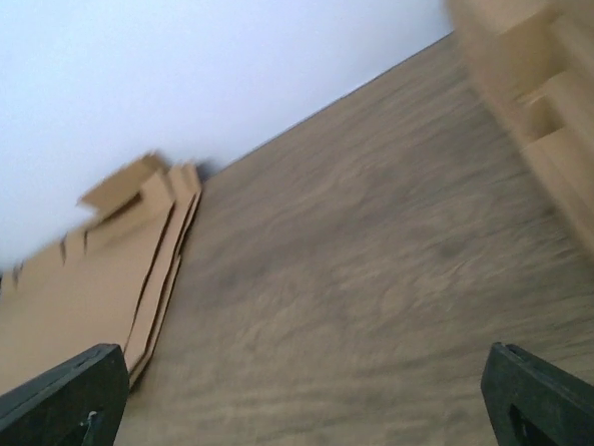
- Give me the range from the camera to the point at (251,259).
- 42.3 centimeters.
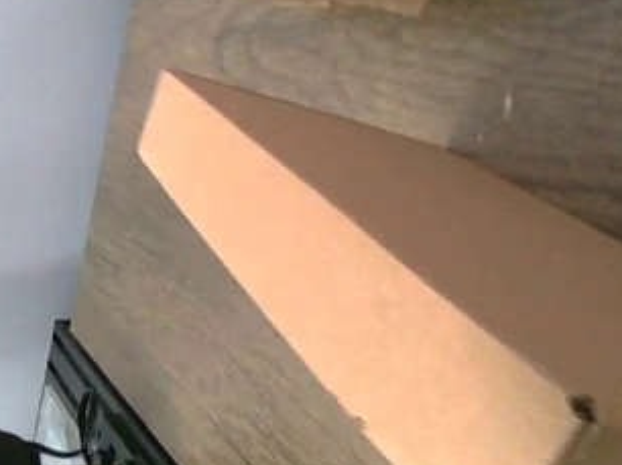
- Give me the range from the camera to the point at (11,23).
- 74.3 centimeters.
